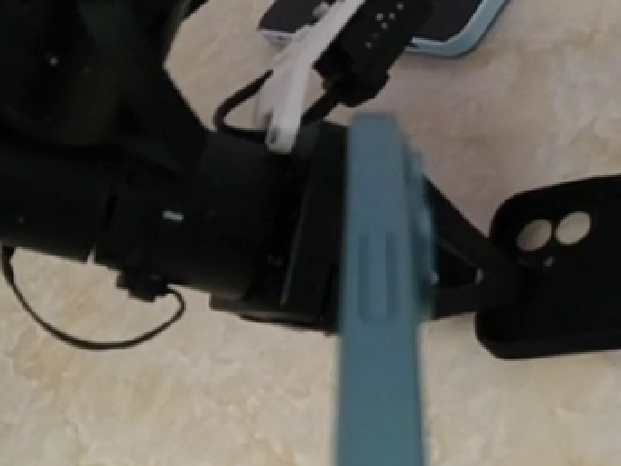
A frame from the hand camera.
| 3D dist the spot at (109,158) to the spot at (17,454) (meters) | 0.29 |
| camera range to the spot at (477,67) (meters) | 0.47 |
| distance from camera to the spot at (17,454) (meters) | 0.52 |
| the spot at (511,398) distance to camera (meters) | 0.34 |
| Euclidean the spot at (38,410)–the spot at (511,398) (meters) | 0.30 |
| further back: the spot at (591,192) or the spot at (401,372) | spot at (591,192) |
